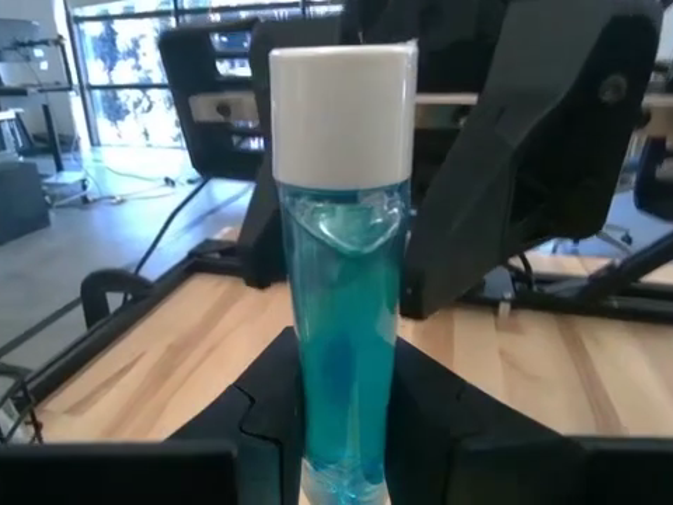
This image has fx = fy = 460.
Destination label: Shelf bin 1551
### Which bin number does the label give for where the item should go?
Shelf bin 1551

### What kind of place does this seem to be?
A bright indoor workspace with large windows

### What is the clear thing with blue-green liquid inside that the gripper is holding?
It is a small clear plastic bottle with a white cap.

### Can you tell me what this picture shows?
A black gripper holds a small bottle of blue-green liquid in front of black robotic equipment on a wooden tabletop, with a bright room and large windows behind.

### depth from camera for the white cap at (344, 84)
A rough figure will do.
About 2 in.

